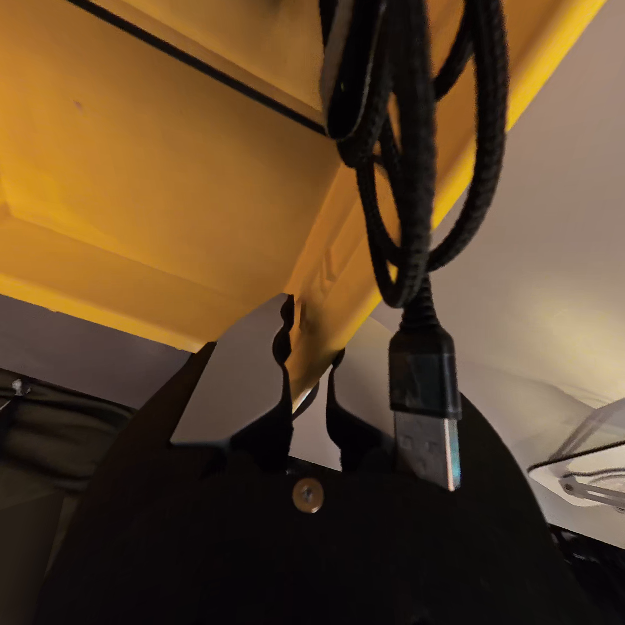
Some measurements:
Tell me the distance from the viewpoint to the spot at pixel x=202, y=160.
That's 14.7 centimeters.
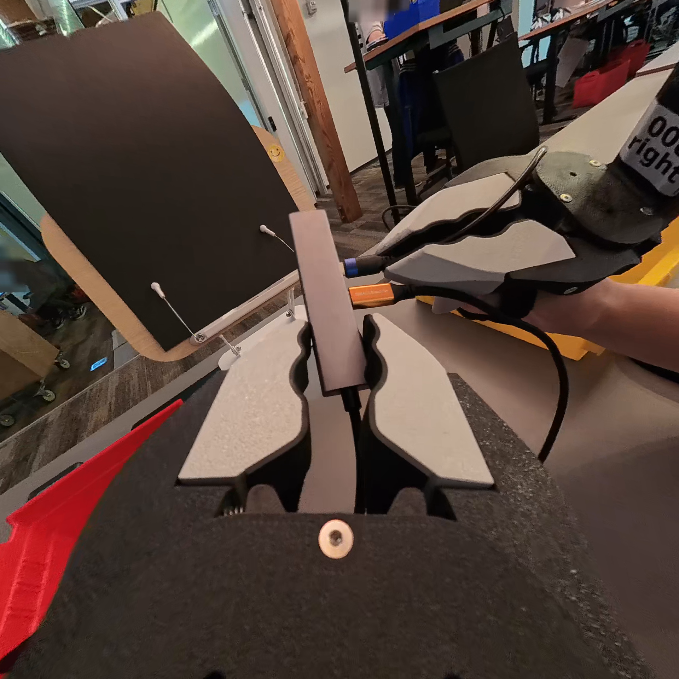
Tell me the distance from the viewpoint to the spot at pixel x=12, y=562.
That's 29.0 centimeters.
